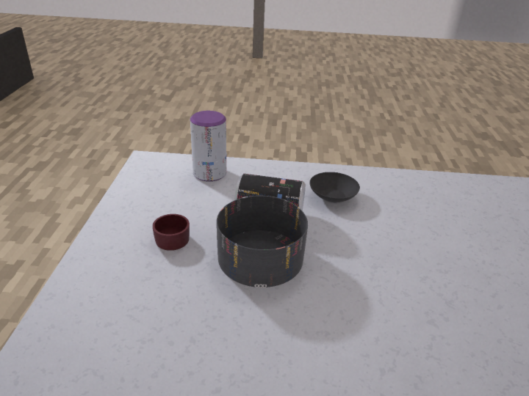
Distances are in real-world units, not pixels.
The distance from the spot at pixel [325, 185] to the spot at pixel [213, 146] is 9 inches.
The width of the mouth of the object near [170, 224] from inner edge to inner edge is 2 inches.
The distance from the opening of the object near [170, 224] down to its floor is 1 inch.
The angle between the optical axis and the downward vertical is 56°.
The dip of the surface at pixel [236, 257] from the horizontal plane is 89°.
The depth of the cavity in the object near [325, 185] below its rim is 1 inch.
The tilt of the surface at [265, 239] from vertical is 90°.
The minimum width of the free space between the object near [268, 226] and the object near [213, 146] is 7 inches.
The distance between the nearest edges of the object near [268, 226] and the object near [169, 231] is 2 inches.
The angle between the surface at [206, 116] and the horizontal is 0°.
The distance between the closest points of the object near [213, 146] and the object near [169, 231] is 6 inches.
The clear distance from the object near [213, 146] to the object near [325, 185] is 7 inches.
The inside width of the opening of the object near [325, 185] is 4 inches.
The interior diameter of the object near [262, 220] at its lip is 5 inches.
